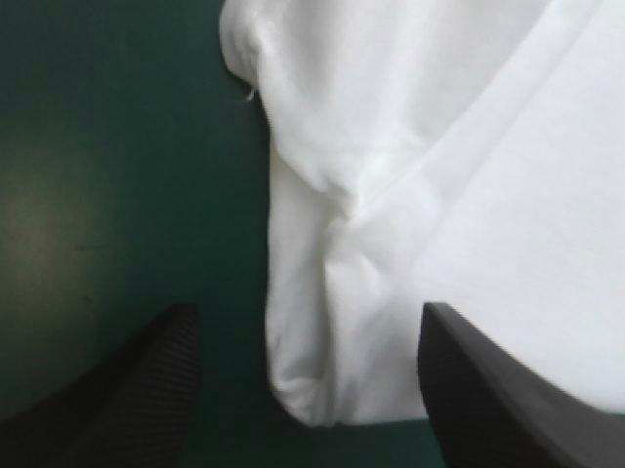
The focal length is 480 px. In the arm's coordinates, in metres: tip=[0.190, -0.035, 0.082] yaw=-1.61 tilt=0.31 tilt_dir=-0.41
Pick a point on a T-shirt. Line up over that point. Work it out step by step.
T-shirt: pixel (447, 143)
Going straight down, the gripper lands at: (312, 330)
Offset right in the picture ~ 0.036 m
Offset up in the picture ~ 0.047 m
Picture right, in the arm's axes = (cos(yaw), sin(yaw)) = (cos(-1.61), sin(-1.61)) = (-0.039, -0.999)
Picture up, in the arm's axes = (-sin(yaw), cos(yaw)) = (0.999, -0.039)
Move = offset right * picture right + offset up * picture up = 0.036 * (-0.039, -0.999) + 0.047 * (0.999, -0.039) = (0.046, -0.038) m
New position = tip + move = (0.190, -0.035) + (0.046, -0.038) = (0.236, -0.073) m
Length of the move = sqrt(0.046**2 + (-0.038)**2) = 0.060 m
Already lined up (within 0.02 m)? 0.060 >= 0.02, so no
